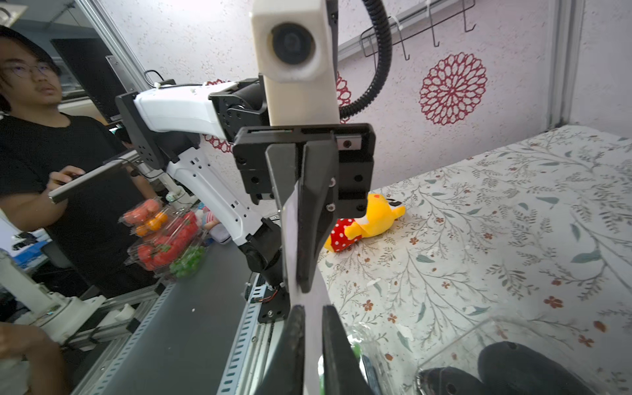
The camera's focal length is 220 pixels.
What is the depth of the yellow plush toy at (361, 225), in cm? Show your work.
Real size ~ 17.4 cm
Endpoints: (330, 251), (392, 200)
Apparent size = sqrt((392 - 330)**2 + (251 - 200)**2) = 80 px
Distance from the camera = focal length * real size / apparent size = 220 * 17.4 / 80 = 47.8 cm
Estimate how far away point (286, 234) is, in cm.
10.4
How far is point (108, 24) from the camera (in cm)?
57.8
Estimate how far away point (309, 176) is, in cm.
12.1
